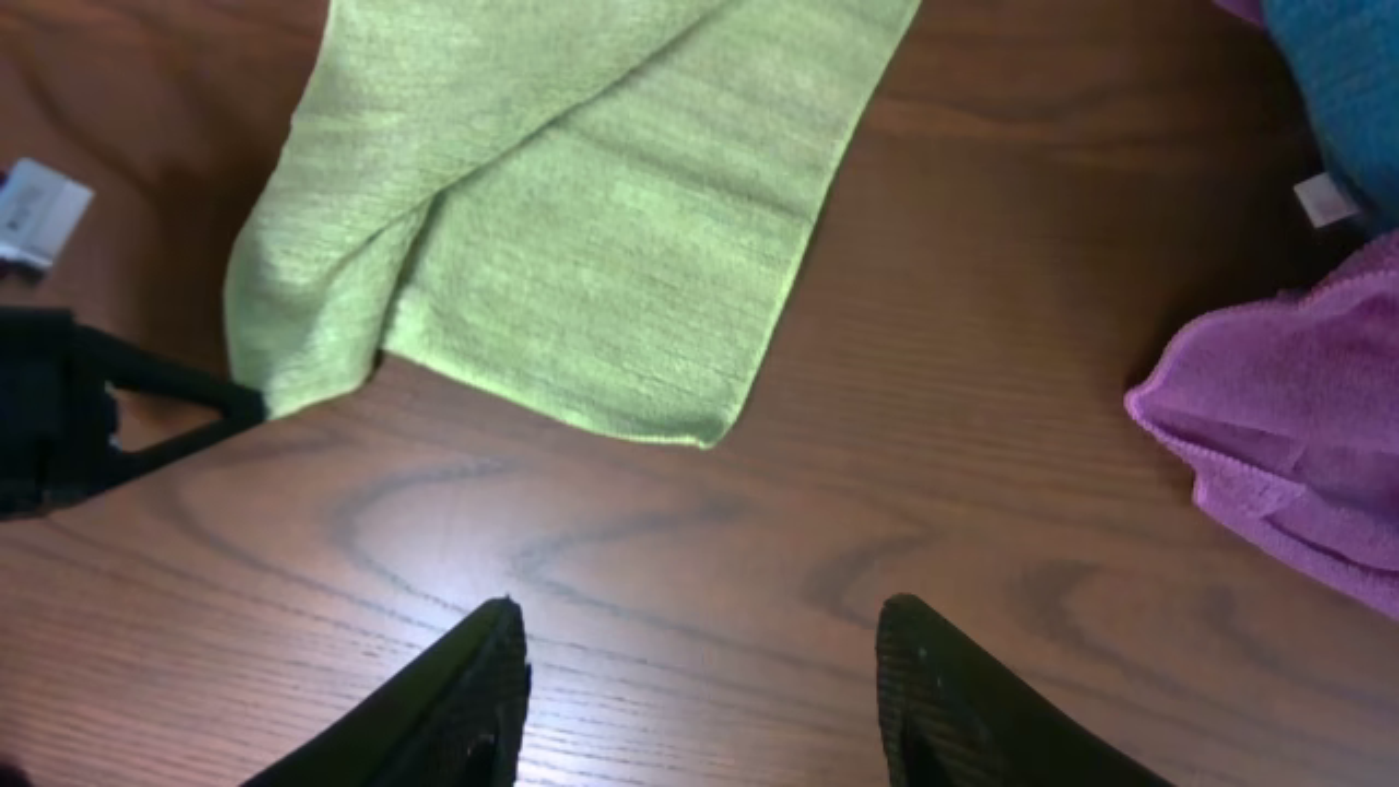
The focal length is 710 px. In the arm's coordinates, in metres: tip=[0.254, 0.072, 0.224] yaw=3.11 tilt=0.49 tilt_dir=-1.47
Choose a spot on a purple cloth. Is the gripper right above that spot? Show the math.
Purple cloth: at (1264, 401)
Spot straight below the gripper: (731, 493)
Gap right in the picture ≈ 0.218 m
Gap up in the picture ≈ 0.044 m
Picture right, in the arm's axes = (cos(yaw), sin(yaw)) = (cos(3.11), sin(3.11)) = (-1.000, 0.032)
Picture up, in the arm's axes = (-sin(yaw), cos(yaw)) = (-0.032, -1.000)
Move = gap right * picture right + gap up * picture up = 0.218 * (-1.000, 0.032) + 0.044 * (-0.032, -1.000) = (-0.219, -0.037) m
Goal = tip + move = (0.254, 0.072) + (-0.219, -0.037) = (0.035, 0.035) m
Length of the move = sqrt((-0.219)^2 + (-0.037)^2) = 0.222 m
Lined up (within 0.02 m)? 0.222 >= 0.02, so no
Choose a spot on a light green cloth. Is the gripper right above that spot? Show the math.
Light green cloth: at (532, 221)
Spot straight below the gripper: (731, 493)
Gap right in the picture ≈ -0.095 m
Gap up in the picture ≈ 0.128 m
Picture right, in the arm's axes = (cos(yaw), sin(yaw)) = (cos(3.11), sin(3.11)) = (-1.000, 0.032)
Picture up, in the arm's axes = (-sin(yaw), cos(yaw)) = (-0.032, -1.000)
Move = gap right * picture right + gap up * picture up = -0.095 * (-1.000, 0.032) + 0.128 * (-0.032, -1.000) = (0.091, -0.131) m
Goal = tip + move = (0.254, 0.072) + (0.091, -0.131) = (0.345, -0.059) m
Length of the move = sqrt(0.091^2 + (-0.131)^2) = 0.160 m
Lined up (within 0.02 m)? 0.160 >= 0.02, so no
